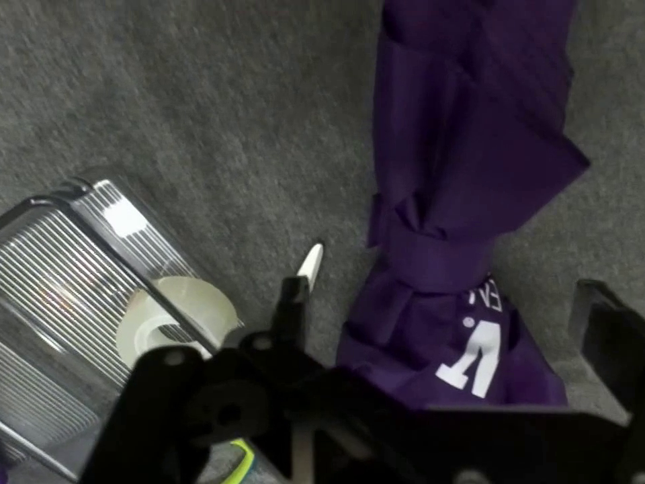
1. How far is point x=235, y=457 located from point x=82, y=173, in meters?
roughly 0.192 meters
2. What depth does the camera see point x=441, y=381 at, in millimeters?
roughly 205 millimeters
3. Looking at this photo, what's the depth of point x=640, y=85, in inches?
roughly 8.1 inches
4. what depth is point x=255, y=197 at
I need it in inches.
roughly 9.0 inches
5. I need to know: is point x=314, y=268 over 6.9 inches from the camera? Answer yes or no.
yes
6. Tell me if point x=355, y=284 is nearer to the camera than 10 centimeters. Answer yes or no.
no
